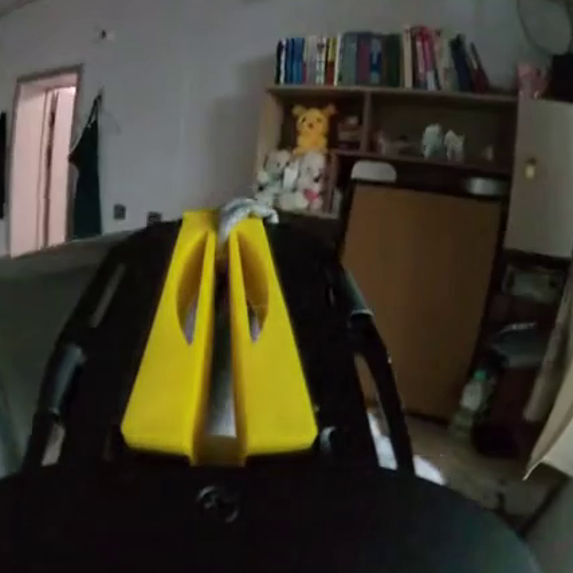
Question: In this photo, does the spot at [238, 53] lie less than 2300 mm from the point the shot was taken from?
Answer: yes

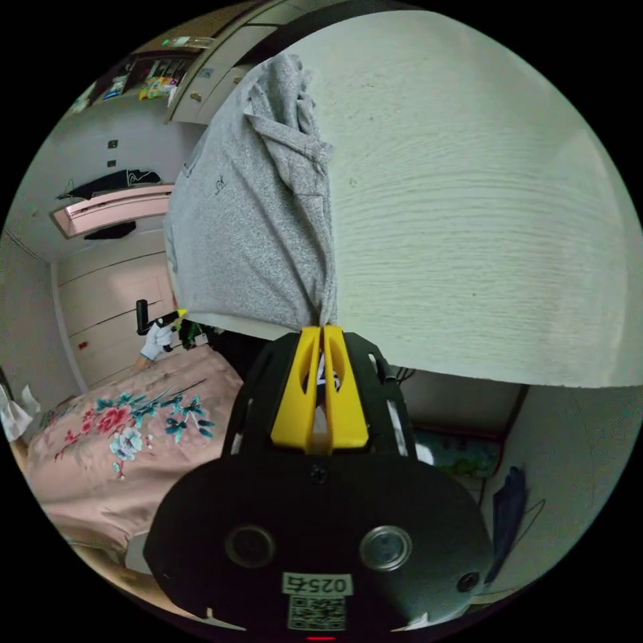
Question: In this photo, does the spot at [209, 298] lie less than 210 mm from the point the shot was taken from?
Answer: no

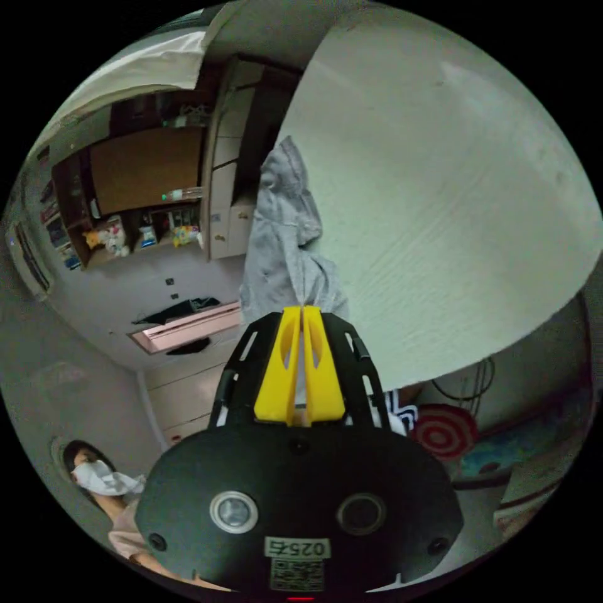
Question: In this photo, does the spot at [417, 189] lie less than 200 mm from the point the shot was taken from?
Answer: yes

